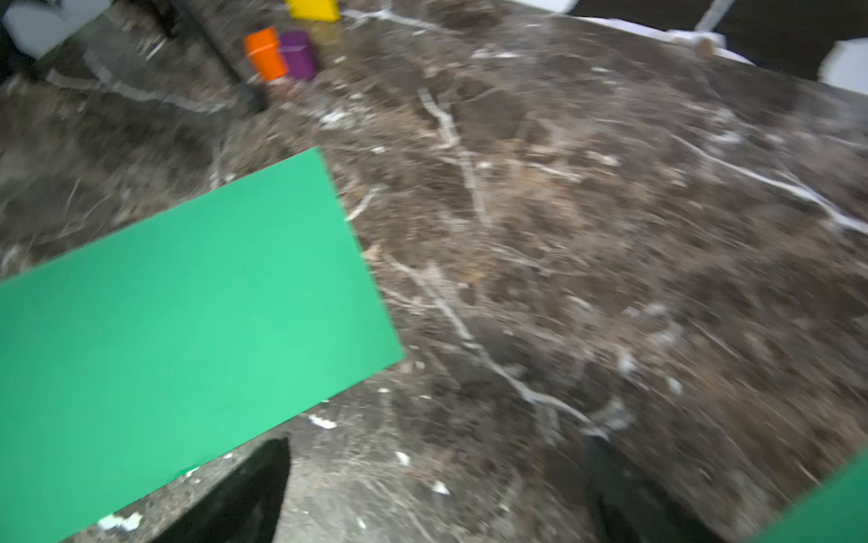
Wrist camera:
| TCP approach offset of the orange block located at (260, 44) | 0.300 meters. |
| the orange block located at (260, 44) lateral side relative to the gripper | Left. |
| gripper approach distance the green paper located at (188, 331) | 0.121 meters. |
| wrist frame vert delta from the gripper's centerline to the orange block located at (260, 44) | 0.147 meters up. |
| the green paper located at (188, 331) horizontal side vs hand | Left. |
